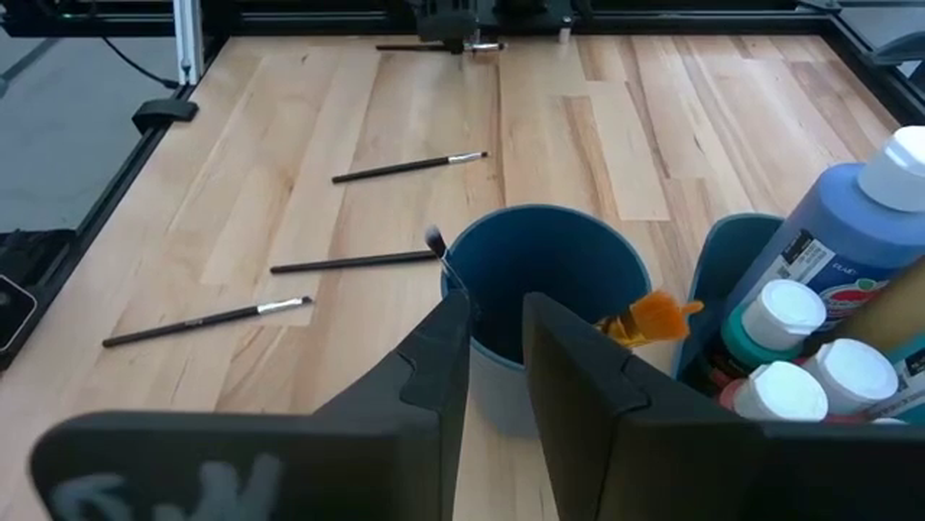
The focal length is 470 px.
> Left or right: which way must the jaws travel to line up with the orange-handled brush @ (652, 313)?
Right, that's it.
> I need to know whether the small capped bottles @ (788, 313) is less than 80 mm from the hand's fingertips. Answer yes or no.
no
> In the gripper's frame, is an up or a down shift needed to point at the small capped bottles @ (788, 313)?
Move down.
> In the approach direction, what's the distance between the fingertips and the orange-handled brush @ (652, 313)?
Something like 0.035 m.
